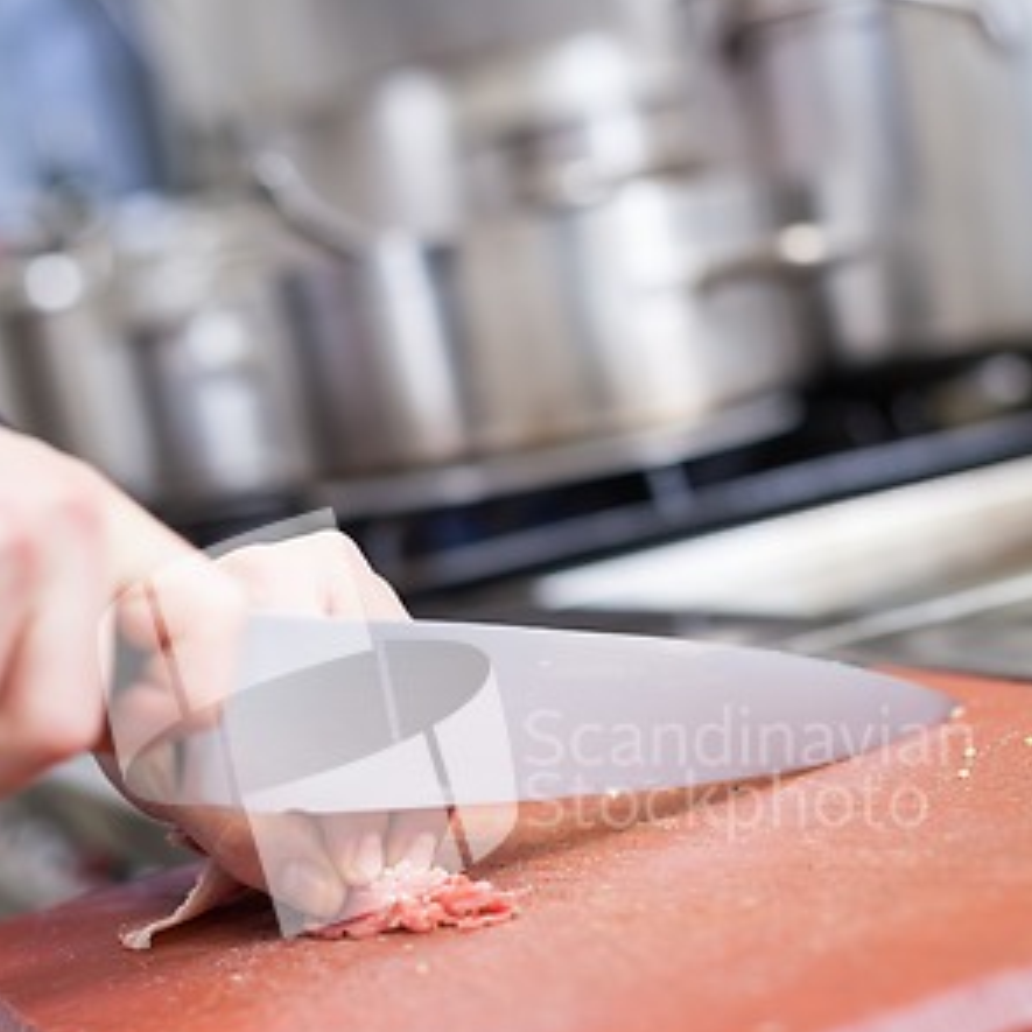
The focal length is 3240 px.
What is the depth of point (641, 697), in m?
0.94
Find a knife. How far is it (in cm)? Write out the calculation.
Location: (519, 715)
Edges: (134, 757), (953, 708)
Span in pixels = √((953 - 134)² + (757 - 708)²) = 820 px
Actual span ≈ 23.1 cm
Depth = focal length · actual span / span in pixels = 3240 · 23.1 / 820 = 91.3 cm
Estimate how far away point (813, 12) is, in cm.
188.6
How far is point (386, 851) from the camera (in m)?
0.89
